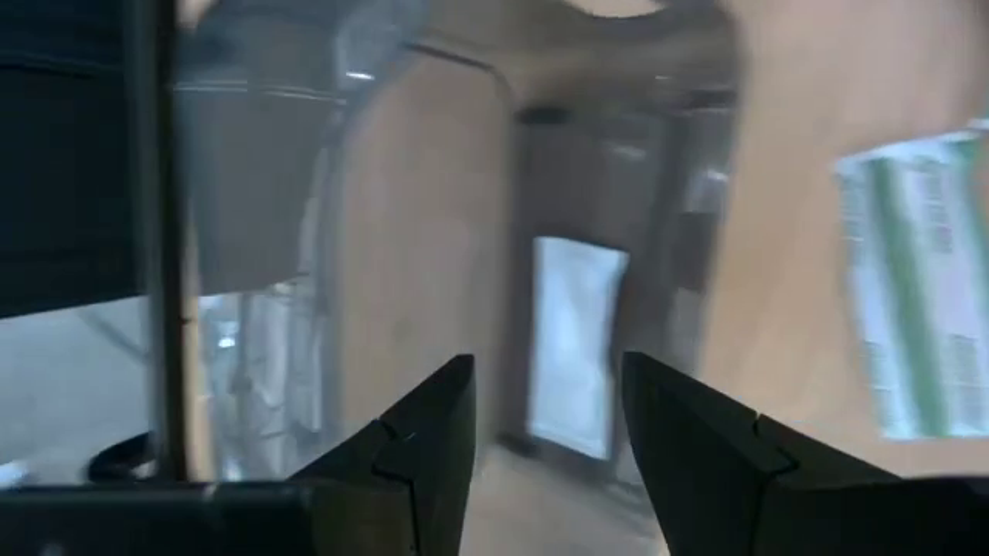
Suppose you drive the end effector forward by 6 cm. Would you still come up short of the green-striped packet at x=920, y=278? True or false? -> false
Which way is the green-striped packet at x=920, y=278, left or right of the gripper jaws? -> right
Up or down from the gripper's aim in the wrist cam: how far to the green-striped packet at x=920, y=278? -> up 0.8 cm
